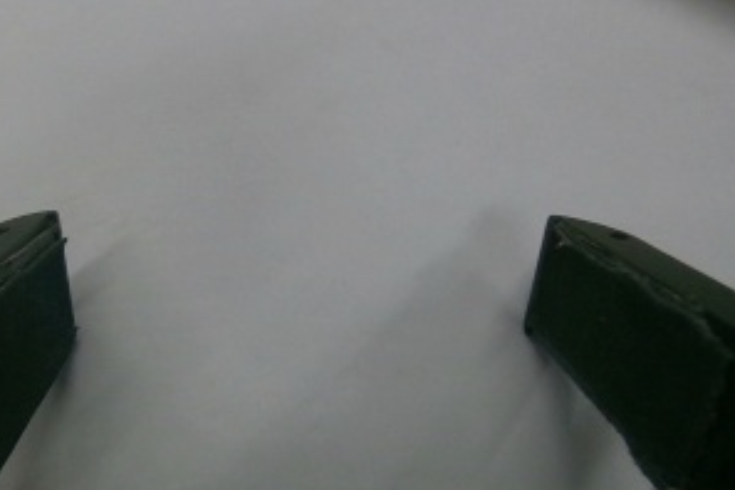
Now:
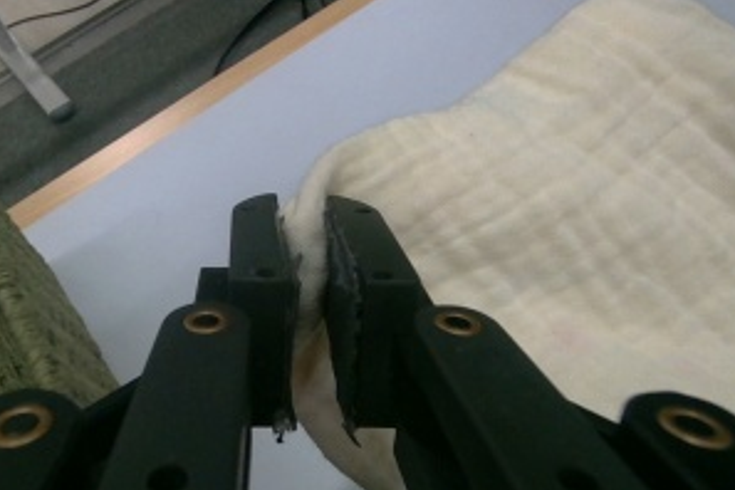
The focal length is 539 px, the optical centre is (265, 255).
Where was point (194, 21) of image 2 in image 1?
out of view
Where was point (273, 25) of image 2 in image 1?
out of view
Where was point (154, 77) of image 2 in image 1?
out of view
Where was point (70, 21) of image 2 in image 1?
out of view
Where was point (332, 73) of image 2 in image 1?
out of view
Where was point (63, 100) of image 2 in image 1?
out of view
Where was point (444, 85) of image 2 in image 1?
out of view
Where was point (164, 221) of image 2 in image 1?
out of view
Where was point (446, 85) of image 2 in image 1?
out of view
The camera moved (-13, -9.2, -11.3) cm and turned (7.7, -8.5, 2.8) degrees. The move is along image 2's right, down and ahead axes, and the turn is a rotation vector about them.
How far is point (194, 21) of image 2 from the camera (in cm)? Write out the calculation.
In image 1: out of view, so can't triangulate
Depth ≈ 155.5 cm
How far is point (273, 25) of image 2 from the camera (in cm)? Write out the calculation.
In image 1: out of view, so can't triangulate
Depth ≈ 150.1 cm
